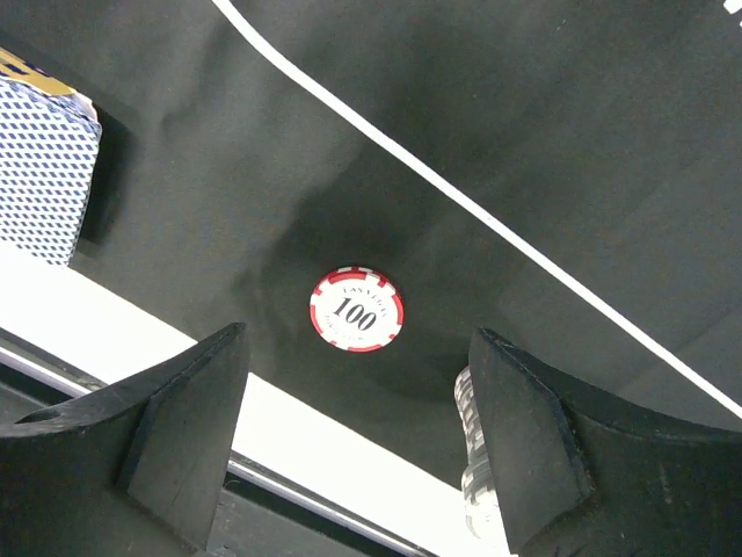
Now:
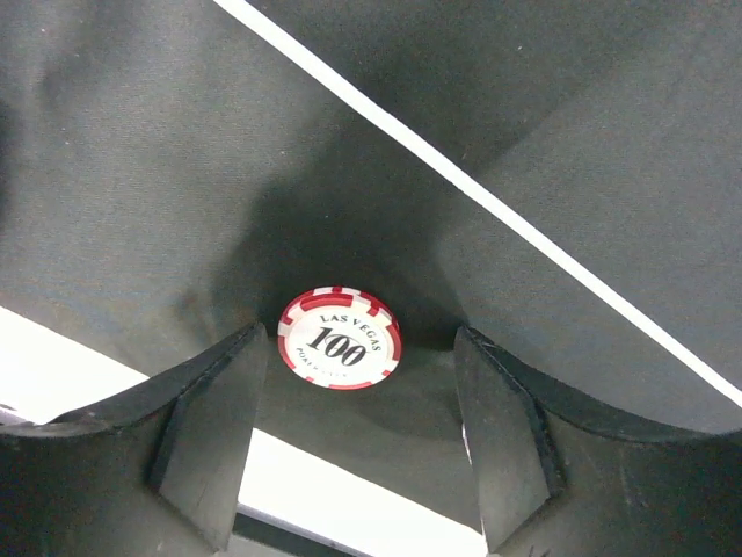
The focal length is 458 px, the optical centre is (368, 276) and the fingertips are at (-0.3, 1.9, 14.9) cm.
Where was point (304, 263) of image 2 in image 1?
[332, 249]
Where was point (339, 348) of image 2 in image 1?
[356, 315]
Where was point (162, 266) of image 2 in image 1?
[228, 252]
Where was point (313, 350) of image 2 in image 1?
[336, 317]
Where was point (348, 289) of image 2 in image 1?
[364, 268]
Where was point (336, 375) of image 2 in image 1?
[353, 338]
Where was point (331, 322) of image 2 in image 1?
[350, 292]
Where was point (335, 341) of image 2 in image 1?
[353, 309]
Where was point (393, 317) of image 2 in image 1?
[397, 289]
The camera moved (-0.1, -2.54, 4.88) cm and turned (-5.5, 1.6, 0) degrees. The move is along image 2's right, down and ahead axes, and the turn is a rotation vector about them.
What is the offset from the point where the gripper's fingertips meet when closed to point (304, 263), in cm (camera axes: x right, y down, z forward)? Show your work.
In image 1: (332, 249)
Lens distortion: small
Corrected for the turn = (332, 249) rotated by (5.5, -1.6, 0) degrees = (319, 204)
Parallax in y = 204 - 263 = -59 px
Pixels from centre = 204 - 276 = -72 px
Depth = (focal length * move down - pixels from centre * move ahead) / parallax = (458 * (-2.54) - (-72) * 4.88) / (-59) = (-1163.32 - (-351.36)) / (-59) = -811.96 / (-59) = 13.8 cm
Right of the camera = (x - centre x) * depth / focal length = (304 - 368) * 13.8 / 458 = -1.9 cm
Down from the camera = (y - centre y) * depth / focal length = (263 - 276) * 13.8 / 458 = -0.4 cm
Offset = (right, down, depth) - fingertips = (-1.9, -0.4, 13.8) - (-0.3, 1.9, 14.9) = (-1.6, -2.3, -1.1) cm
If I closed now, would that point be between the fingertips? no
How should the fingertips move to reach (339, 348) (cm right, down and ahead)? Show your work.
In image 1: (356, 315)
Lens distortion: small
Corrected for the turn = (356, 315) rotated by (5.5, -1.6, 0) degrees = (343, 271)
Parallax in y = 271 - 348 = -77 px
Pixels from centre = 271 - 276 = -5 px
Depth = (focal length * move down - pixels from centre * move ahead) / parallax = (458 * (-2.54) - (-5) * 4.88) / (-77) = (-1163.32 - (-24.4)) / (-77) = -1138.92 / (-77) = 14.8 cm
Right of the camera = (x - centre x) * depth / focal length = (339 - 368) * 14.8 / 458 = -0.9 cm
Down from the camera = (y - centre y) * depth / focal length = (348 - 276) * 14.8 / 458 = 2.3 cm
Offset = (right, down, depth) - fingertips = (-0.9, 2.3, 14.8) - (-0.3, 1.9, 14.9) = (-0.6, 0.4, -0.1) cm
If I closed now, would that point be between the fingertips? yes
